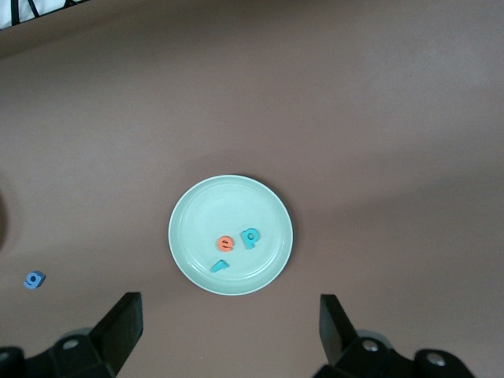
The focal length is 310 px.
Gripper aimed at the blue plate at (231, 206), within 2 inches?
yes
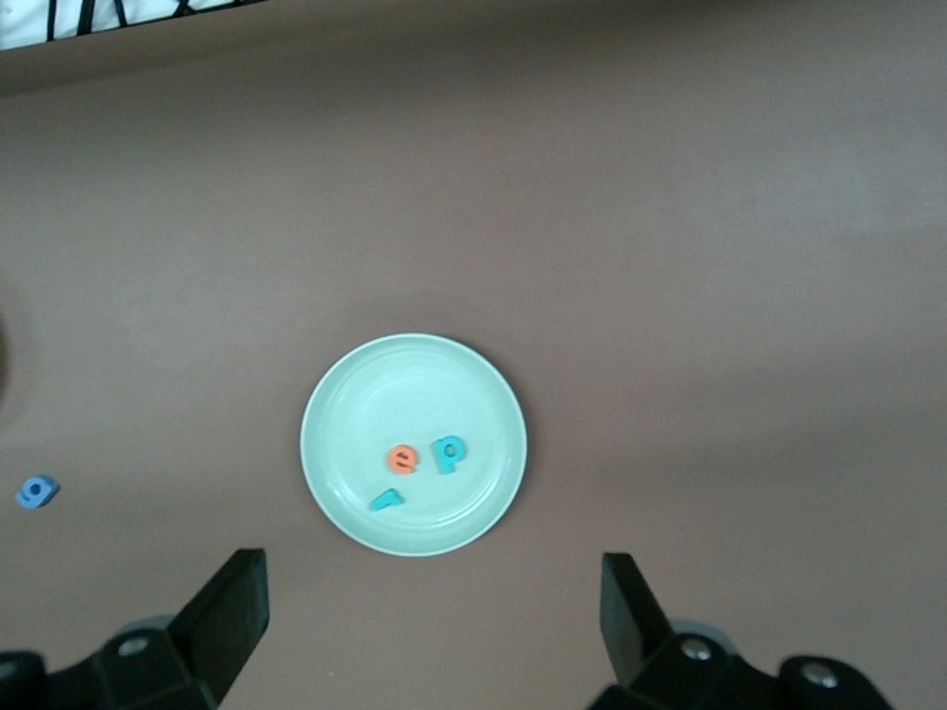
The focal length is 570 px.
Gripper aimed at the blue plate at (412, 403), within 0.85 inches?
no
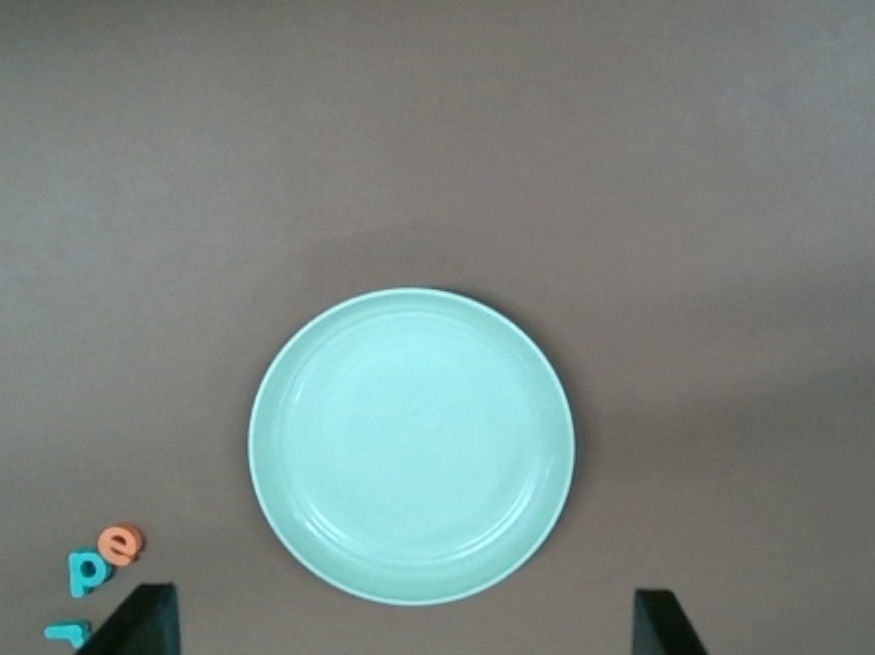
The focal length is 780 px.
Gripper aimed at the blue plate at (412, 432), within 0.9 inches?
no
